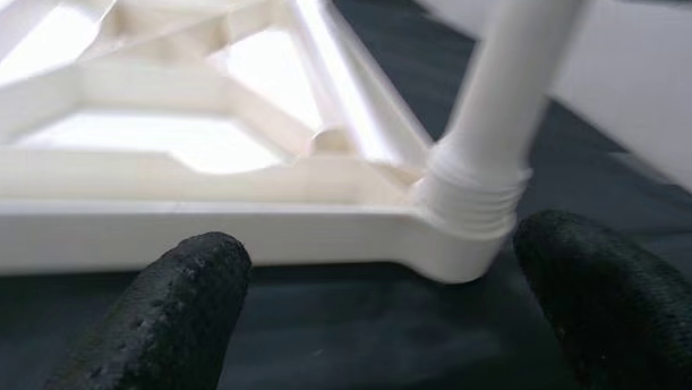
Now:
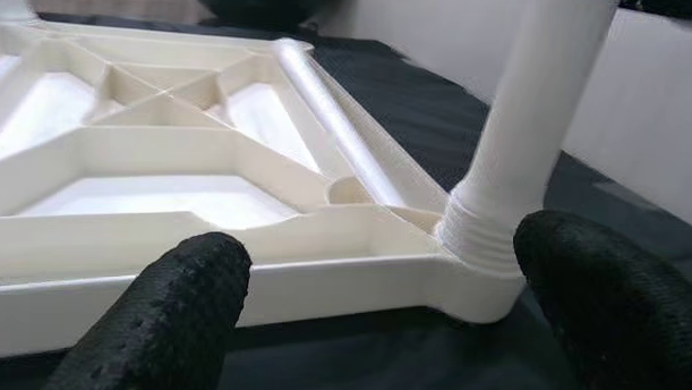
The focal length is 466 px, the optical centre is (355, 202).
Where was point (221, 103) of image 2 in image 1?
[229, 45]
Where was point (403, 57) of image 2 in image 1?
[425, 11]
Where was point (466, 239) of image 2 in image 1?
[445, 198]
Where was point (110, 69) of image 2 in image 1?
[117, 5]
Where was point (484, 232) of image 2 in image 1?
[464, 192]
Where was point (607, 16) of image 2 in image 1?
moved
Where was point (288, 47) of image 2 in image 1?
out of view
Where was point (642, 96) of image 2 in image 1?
[669, 63]
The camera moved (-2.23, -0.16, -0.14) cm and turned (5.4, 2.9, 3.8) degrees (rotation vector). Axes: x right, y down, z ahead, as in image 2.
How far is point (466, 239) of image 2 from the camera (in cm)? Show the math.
Same point in image 1: (445, 198)
Lens distortion: small
Without the rotation = (445, 198) rotated by (-5.4, -2.9, -3.8) degrees = (422, 237)
Shift in x = 422 - 466 = -44 px
Pixels from centre = 422 - 355 = 67 px
Depth = (focal length * move right - pixels from centre * move ahead) / shift = (466 * (-2.23) - 67 * (-0.14)) / (-44) = (-1039.18 - (-9.38)) / (-44) = -1029.8 / (-44) = 23.4 cm
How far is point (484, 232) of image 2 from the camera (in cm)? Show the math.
Same point in image 1: (464, 192)
Lens distortion: small
Without the rotation = (464, 192) rotated by (-5.4, -2.9, -3.8) degrees = (440, 229)
Shift in x = 440 - 484 = -44 px
Pixels from centre = 440 - 355 = 85 px
Depth = (focal length * move right - pixels from centre * move ahead) / shift = (466 * (-2.23) - 85 * (-0.14)) / (-44) = (-1039.18 - (-11.9)) / (-44) = -1027.28 / (-44) = 23.3 cm
